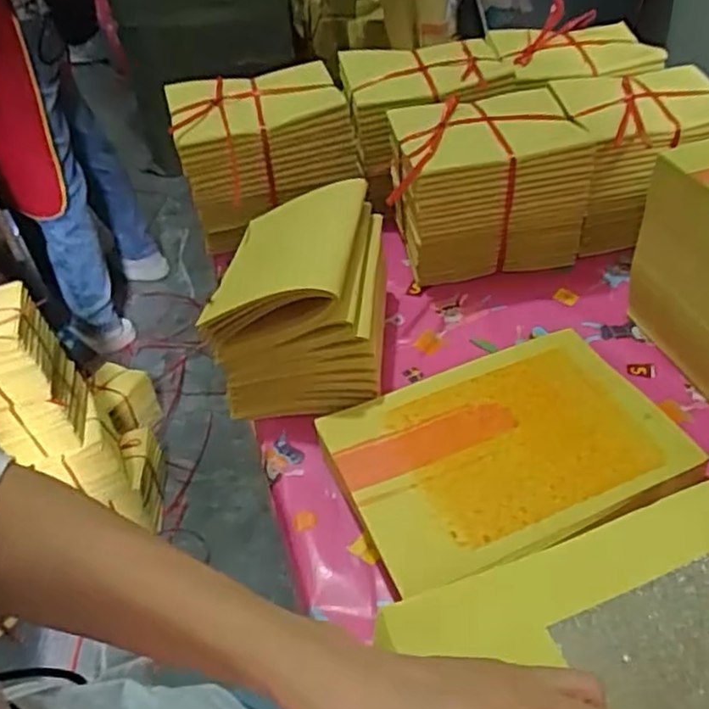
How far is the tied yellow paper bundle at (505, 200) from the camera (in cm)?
65.3
